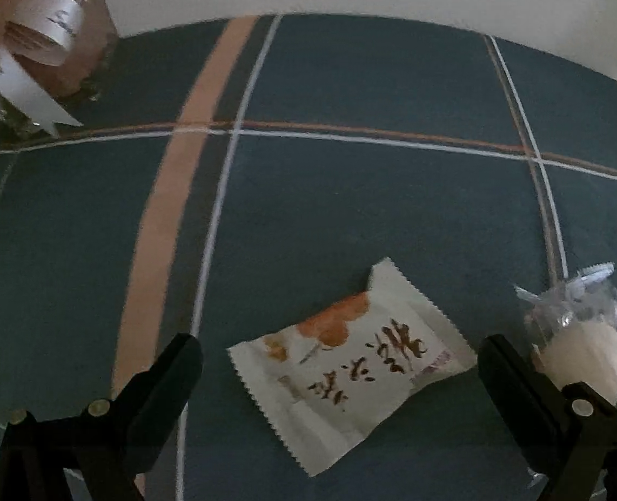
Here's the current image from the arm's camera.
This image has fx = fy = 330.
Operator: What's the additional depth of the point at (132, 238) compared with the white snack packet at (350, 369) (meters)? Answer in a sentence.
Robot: The point at (132, 238) is 0.046 m farther back.
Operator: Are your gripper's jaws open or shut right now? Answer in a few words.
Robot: They are open.
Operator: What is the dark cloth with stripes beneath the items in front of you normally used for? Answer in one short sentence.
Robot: It is normally used to cover and protect a table or similar surface.
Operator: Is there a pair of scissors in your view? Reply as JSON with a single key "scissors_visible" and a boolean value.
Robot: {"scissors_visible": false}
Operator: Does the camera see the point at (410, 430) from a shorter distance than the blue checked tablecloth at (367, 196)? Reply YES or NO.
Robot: YES
